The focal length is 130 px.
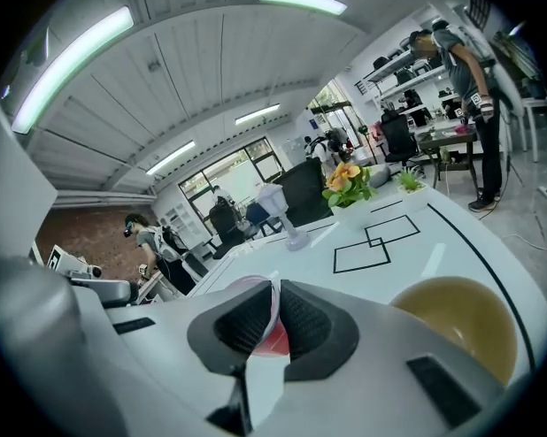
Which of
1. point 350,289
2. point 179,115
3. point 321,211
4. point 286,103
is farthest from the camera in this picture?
point 286,103

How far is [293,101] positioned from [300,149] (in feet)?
4.983

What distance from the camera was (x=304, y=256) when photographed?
11.98 inches

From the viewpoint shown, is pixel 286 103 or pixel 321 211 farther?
pixel 286 103

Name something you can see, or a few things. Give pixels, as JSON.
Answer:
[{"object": "plate", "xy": [462, 319]}]

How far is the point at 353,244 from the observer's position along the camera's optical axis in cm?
24.4

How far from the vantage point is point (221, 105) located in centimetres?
209.4

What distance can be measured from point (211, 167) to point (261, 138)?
6.258 ft

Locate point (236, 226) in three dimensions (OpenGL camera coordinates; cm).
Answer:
(-65.0, -13.4, -232.2)

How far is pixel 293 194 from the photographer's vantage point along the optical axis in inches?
42.80

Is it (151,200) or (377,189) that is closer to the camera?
(377,189)

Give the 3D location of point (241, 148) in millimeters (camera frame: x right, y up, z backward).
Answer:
(-1054, 2288, -3990)

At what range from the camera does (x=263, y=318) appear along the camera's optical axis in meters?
0.087

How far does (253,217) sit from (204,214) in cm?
260.7

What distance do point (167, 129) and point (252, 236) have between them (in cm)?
257.5

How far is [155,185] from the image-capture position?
3258 millimetres

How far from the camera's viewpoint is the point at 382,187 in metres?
1.811

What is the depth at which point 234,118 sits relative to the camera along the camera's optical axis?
2717mm
